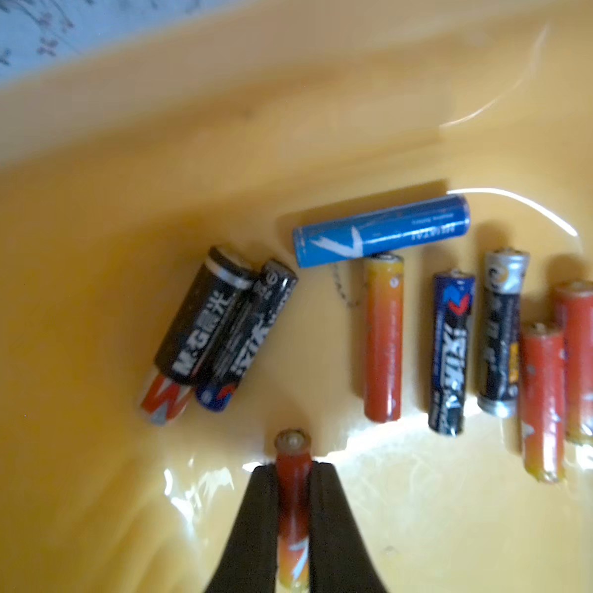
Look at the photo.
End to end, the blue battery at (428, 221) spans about 4.1 centimetres.
